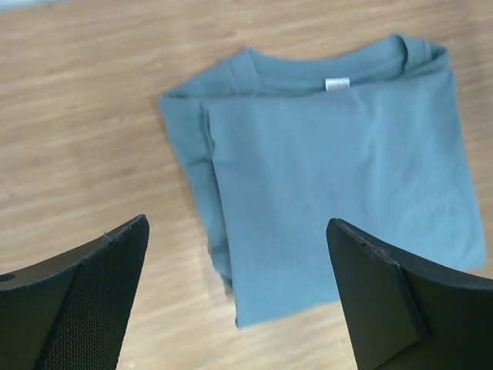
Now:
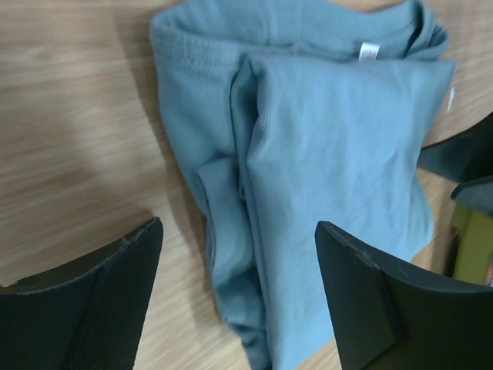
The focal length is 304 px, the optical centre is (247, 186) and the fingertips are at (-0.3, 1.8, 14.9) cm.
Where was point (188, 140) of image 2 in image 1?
[180, 153]
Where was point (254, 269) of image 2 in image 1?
[227, 239]
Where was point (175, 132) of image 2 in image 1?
[175, 150]
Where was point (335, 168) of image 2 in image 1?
[290, 167]
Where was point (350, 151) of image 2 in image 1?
[303, 154]
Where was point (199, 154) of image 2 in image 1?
[189, 160]
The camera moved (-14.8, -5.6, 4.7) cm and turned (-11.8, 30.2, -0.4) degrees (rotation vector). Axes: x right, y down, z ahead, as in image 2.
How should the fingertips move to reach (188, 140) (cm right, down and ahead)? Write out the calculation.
In image 1: (180, 153)
Lens distortion: small
Corrected for the turn = (180, 153) rotated by (11.8, -30.2, 0.4) degrees = (-44, 61)
Disparity in x = -44 - 188 = -232 px
Pixels from centre = -44 - 247 = -291 px
Depth = (focal length · move right - pixels from centre · move ahead) / disparity = (304 · (-14.8) - (-291) · 4.7) / (-232) = (-4499.2 - (-1367.7)) / (-232) = -3131.5 / (-232) = 13.5 cm
Right of the camera = (x - centre x) · depth / focal length = (188 - 247) · 13.5 / 304 = -2.6 cm
Down from the camera = (y - centre y) · depth / focal length = (140 - 186) · 13.5 / 304 = -2.0 cm
From the fingertips = (right, down, depth) - fingertips = (-2.6, -2.0, 13.5) - (-0.3, 1.8, 14.9) = (-2.3, -3.8, -1.4) cm
Between the fingers? no
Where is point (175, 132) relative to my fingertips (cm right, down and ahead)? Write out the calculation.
In image 1: (175, 150)
Lens distortion: small
Corrected for the turn = (175, 150) rotated by (11.8, -30.2, 0.4) degrees = (-54, 55)
Disparity in x = -54 - 175 = -229 px
Pixels from centre = -54 - 247 = -301 px
Depth = (focal length · move right - pixels from centre · move ahead) / disparity = (304 · (-14.8) - (-301) · 4.7) / (-229) = (-4499.2 - (-1414.7)) / (-229) = -3084.5 / (-229) = 13.5 cm
Right of the camera = (x - centre x) · depth / focal length = (175 - 247) · 13.5 / 304 = -3.2 cm
Down from the camera = (y - centre y) · depth / focal length = (132 - 186) · 13.5 / 304 = -2.4 cm
From the fingertips = (right, down, depth) - fingertips = (-3.2, -2.4, 13.5) - (-0.3, 1.8, 14.9) = (-2.9, -4.2, -1.4) cm
Between the fingers? no
